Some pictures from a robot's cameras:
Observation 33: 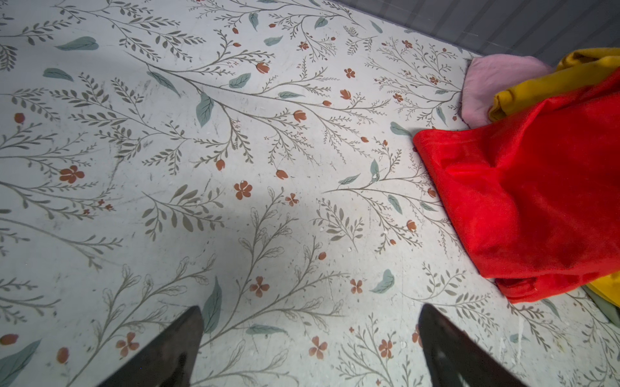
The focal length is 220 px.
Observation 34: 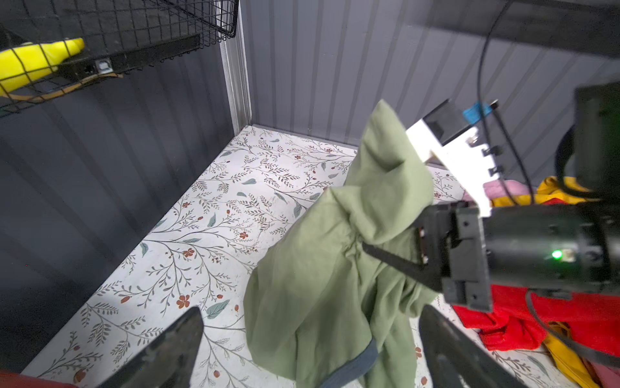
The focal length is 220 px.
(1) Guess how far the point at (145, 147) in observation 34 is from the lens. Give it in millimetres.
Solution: 385 millimetres
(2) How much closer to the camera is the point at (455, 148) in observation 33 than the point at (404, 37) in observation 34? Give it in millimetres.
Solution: 194 millimetres
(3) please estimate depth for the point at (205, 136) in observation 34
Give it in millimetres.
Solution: 542 millimetres
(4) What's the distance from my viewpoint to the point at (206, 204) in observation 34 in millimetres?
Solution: 431 millimetres
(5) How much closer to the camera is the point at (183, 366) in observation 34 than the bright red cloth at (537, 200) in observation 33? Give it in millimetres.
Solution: 136 millimetres
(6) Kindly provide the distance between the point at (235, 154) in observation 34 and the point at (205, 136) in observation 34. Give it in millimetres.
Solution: 85 millimetres
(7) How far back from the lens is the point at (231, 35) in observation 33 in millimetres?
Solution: 266 millimetres
